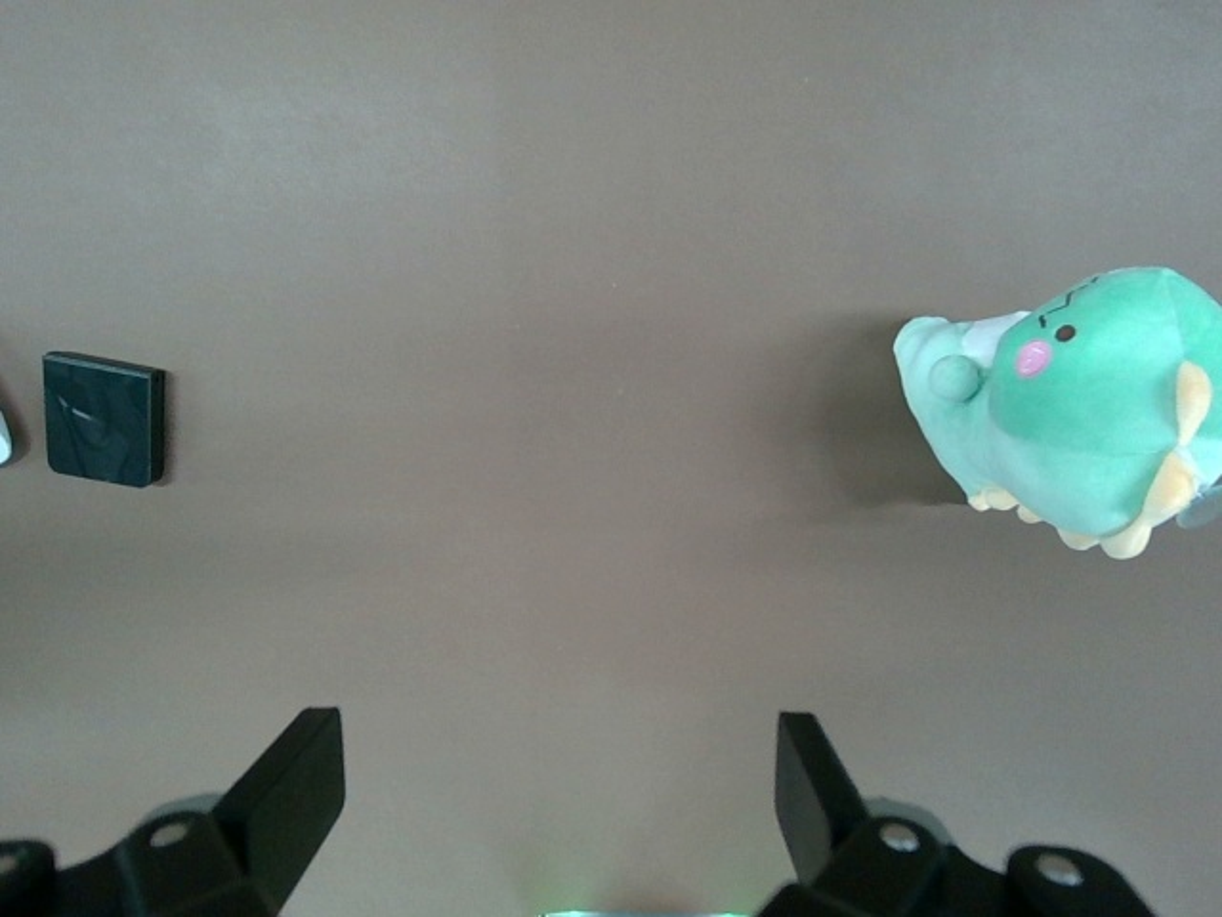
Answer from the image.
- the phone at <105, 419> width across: 0.079 m
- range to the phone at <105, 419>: 0.499 m
